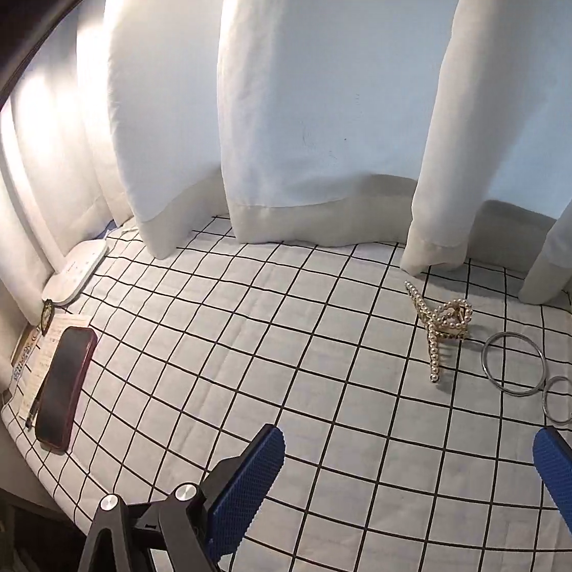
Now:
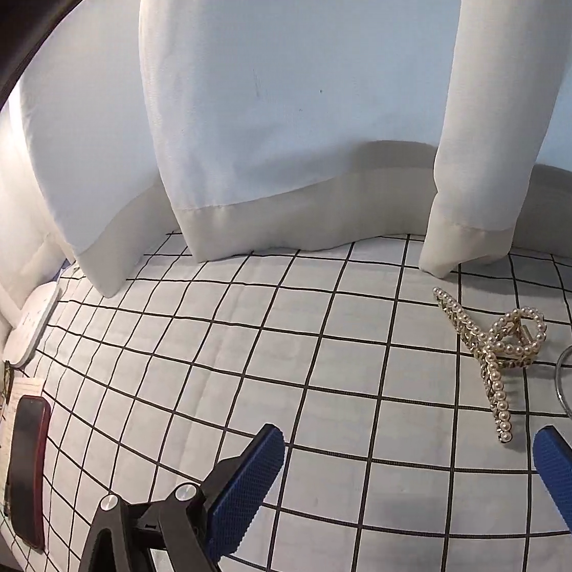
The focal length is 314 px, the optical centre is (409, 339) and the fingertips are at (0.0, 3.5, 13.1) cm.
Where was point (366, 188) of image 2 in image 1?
[369, 207]
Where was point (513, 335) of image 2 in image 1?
[455, 318]
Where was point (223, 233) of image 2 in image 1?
[264, 226]
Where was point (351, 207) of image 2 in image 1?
[358, 220]
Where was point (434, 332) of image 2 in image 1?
[402, 311]
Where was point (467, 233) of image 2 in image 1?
[428, 246]
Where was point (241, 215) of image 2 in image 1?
[279, 216]
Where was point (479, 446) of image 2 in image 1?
[418, 384]
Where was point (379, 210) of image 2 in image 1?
[377, 223]
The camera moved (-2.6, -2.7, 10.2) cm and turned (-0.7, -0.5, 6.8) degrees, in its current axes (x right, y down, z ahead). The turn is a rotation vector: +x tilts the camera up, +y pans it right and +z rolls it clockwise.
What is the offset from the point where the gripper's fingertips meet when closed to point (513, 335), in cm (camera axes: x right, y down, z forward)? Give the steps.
In image 1: (455, 318)
Lens distortion: too large to triangulate
Depth ≈ 19.2 cm
Right of the camera ≈ 6.6 cm
Down from the camera ≈ -0.3 cm
Offset = (right, down, depth) − fingertips = (6.6, -0.3, 19.2) − (0.0, 3.5, 13.1) = (6.6, -3.8, 6.1) cm
If I closed now, would that point be between the fingertips? no
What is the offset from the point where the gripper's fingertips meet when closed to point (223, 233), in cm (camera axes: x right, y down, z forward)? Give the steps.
In image 1: (264, 226)
Lens distortion: too large to triangulate
Depth ≈ 21.9 cm
Right of the camera ≈ -15.6 cm
Down from the camera ≈ -8.9 cm
Offset = (right, down, depth) − fingertips = (-15.6, -8.9, 21.9) − (0.0, 3.5, 13.1) = (-15.6, -12.4, 8.8) cm
If I closed now, would that point be between the fingertips? no
